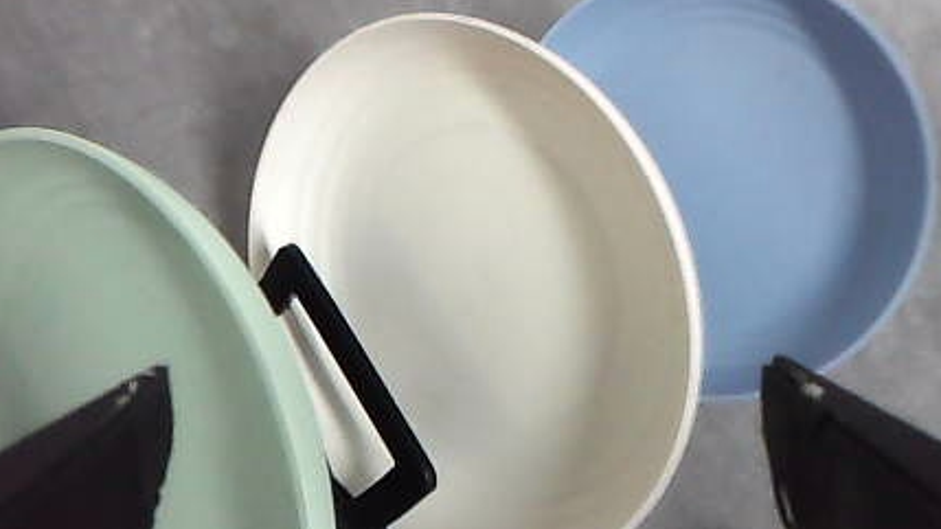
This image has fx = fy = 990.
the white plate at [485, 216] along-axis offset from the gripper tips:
22.4 centimetres
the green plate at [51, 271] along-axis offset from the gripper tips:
15.7 centimetres
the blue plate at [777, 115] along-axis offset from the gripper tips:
32.0 centimetres
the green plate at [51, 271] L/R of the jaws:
Left
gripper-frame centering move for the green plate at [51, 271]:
Left: 12.5 centimetres, then down: 5.4 centimetres
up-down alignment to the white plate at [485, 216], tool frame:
Down: 6.3 centimetres
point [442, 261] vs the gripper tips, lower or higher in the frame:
Higher
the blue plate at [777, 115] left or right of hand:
Right
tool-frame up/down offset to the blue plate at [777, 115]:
Down: 5.2 centimetres
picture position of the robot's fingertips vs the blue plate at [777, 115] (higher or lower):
Lower
